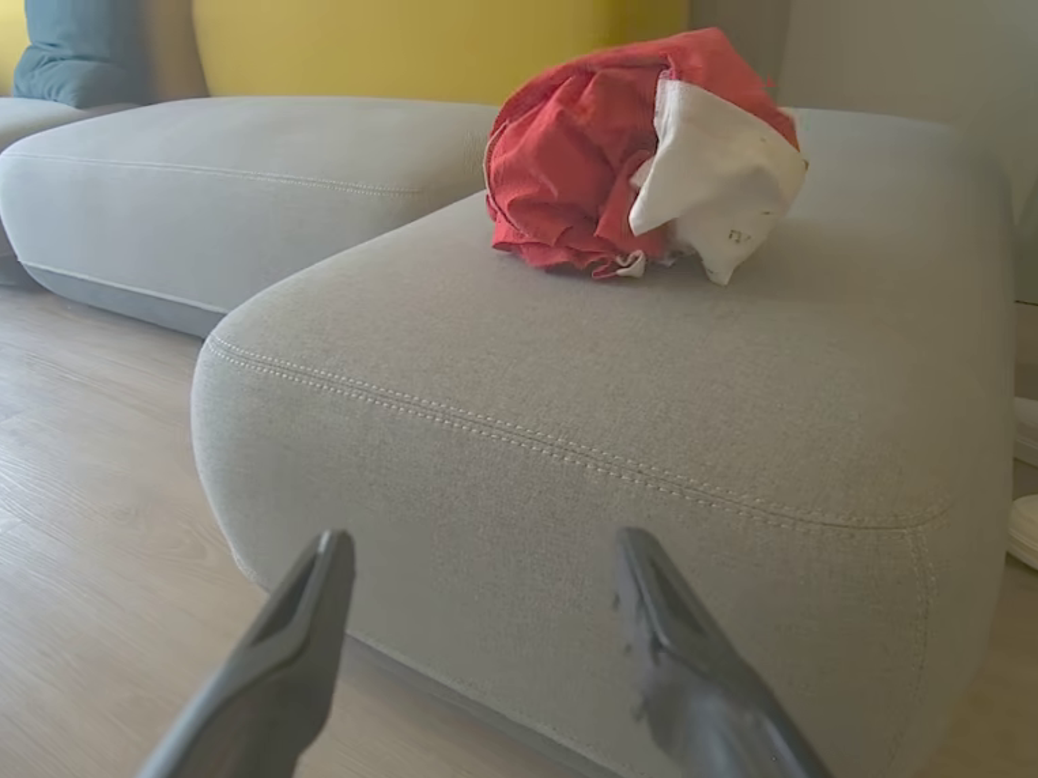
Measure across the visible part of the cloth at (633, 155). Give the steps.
Real size ≈ 20.3 cm
Endpoints: (486, 155), (800, 155)
Size in the image = 800 - 486 = 314 px
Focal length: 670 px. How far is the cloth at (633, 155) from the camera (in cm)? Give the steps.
Depth = focal length * real size / size in the image = 670 * 20.3 / 314 = 43.3 cm
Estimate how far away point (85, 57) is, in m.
1.529
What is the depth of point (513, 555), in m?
0.393
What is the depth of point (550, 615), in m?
0.396
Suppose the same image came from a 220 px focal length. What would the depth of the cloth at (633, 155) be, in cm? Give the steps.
Depth = focal length * real size / size in the image = 220 * 20.3 / 314 = 14.2 cm
